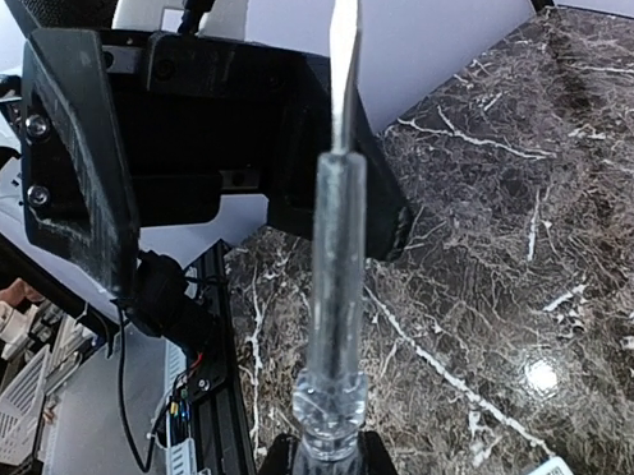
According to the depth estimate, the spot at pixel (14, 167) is 0.392 m from the camera.
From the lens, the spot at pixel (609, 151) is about 0.362 m away.
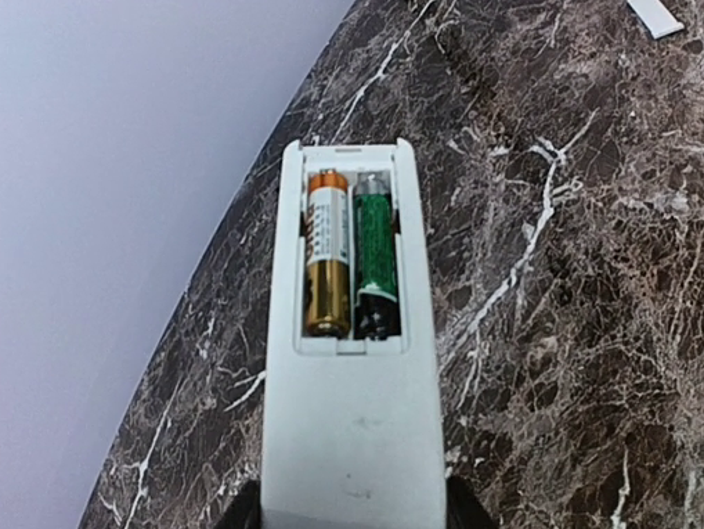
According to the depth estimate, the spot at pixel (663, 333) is 0.201 m from the camera.
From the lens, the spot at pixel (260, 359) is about 0.378 m away.
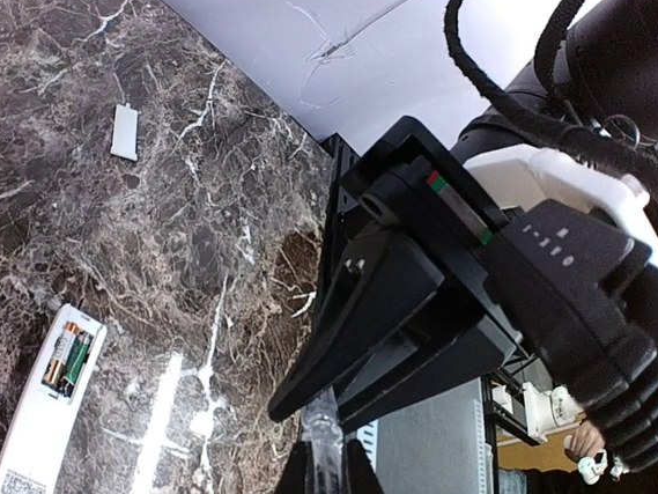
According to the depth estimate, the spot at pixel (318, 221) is 0.529 m from the camera.
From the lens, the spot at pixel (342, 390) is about 0.128 m away.
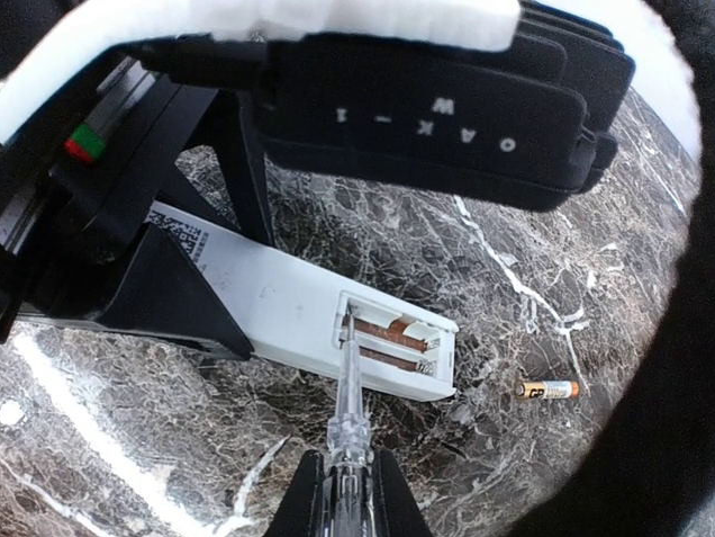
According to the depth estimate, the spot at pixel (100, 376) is 0.148 m from the camera.
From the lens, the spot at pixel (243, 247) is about 0.130 m away.
